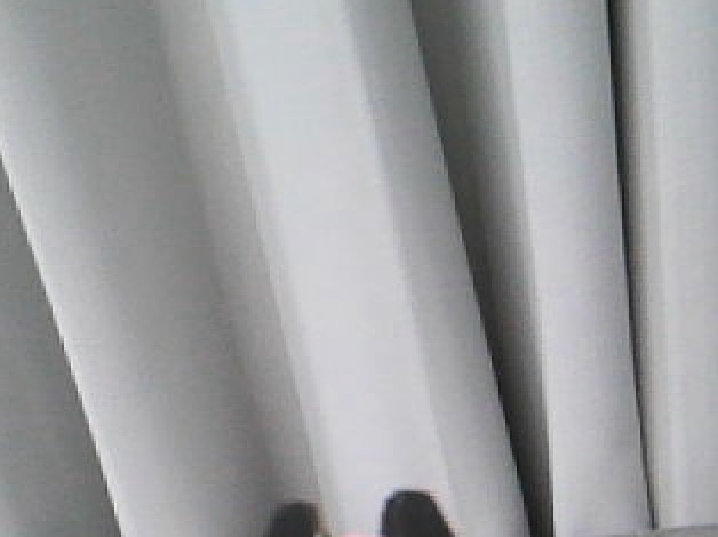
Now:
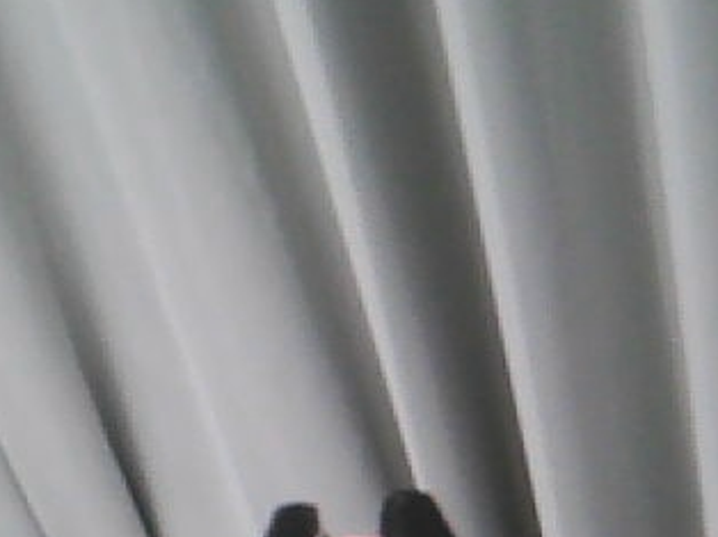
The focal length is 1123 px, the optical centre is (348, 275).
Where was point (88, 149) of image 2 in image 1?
out of view
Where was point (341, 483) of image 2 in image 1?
out of view
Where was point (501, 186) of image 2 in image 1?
out of view
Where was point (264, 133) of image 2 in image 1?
out of view
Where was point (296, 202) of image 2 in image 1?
out of view
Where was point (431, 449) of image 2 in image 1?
out of view
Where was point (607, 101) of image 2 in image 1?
out of view
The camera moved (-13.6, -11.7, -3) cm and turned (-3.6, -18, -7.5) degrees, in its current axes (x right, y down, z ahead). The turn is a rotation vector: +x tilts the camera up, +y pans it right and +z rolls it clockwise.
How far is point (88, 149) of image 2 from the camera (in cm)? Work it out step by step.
Same point in image 1: out of view, so can't triangulate
Estimated depth ≈ 63.8 cm
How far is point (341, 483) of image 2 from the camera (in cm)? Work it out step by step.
Same point in image 1: out of view, so can't triangulate
Estimated depth ≈ 64.2 cm
